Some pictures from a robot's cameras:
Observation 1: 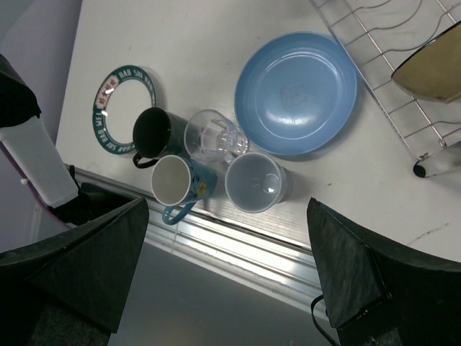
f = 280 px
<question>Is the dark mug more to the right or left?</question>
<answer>Left</answer>
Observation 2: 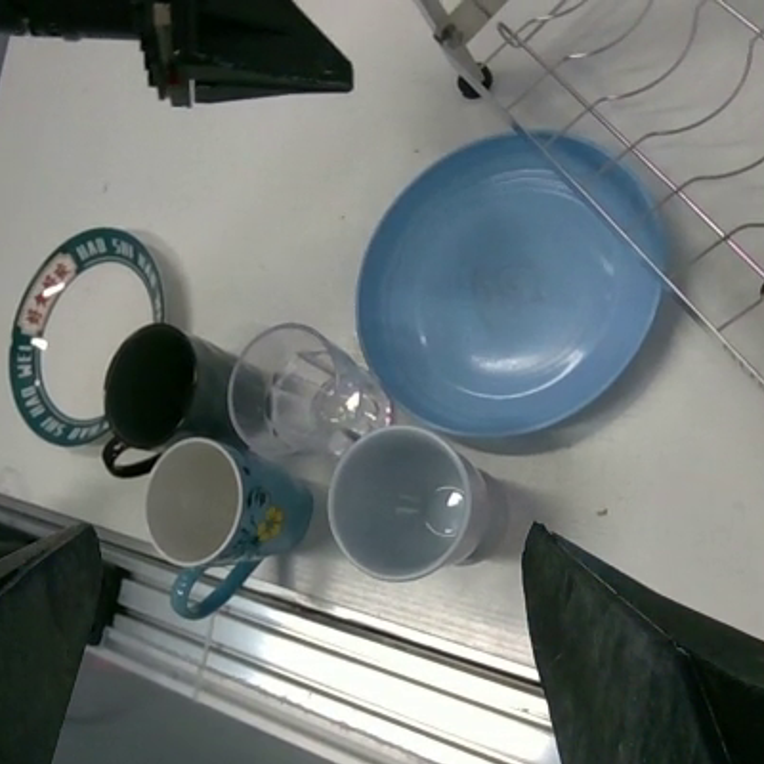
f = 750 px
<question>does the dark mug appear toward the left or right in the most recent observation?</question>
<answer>Left</answer>
